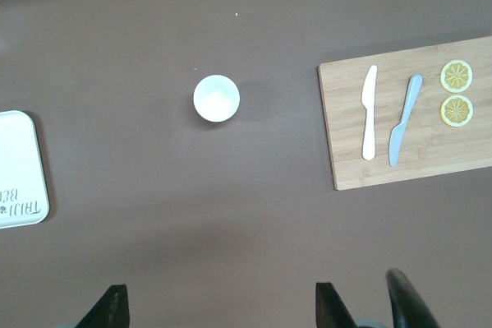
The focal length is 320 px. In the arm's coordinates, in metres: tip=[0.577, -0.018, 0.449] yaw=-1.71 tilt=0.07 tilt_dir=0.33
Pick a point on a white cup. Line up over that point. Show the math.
White cup: at (216, 94)
Where the gripper would land: (242, 190)
Error right in the picture ≈ -0.040 m
Error up in the picture ≈ 0.170 m
Picture right, in the arm's axes = (cos(yaw), sin(yaw)) = (cos(-1.71), sin(-1.71)) = (-0.139, -0.990)
Picture up, in the arm's axes = (-sin(yaw), cos(yaw)) = (0.990, -0.139)
Move = error right * picture right + error up * picture up = -0.040 * (-0.139, -0.990) + 0.170 * (0.990, -0.139) = (0.174, 0.016) m
Goal = tip + move = (0.577, -0.018) + (0.174, 0.016) = (0.751, -0.002) m
Distance to move = sqrt(0.174^2 + 0.016^2) = 0.175 m
Lined up to begin with (within 0.02 m)? 0.175 >= 0.02, so no
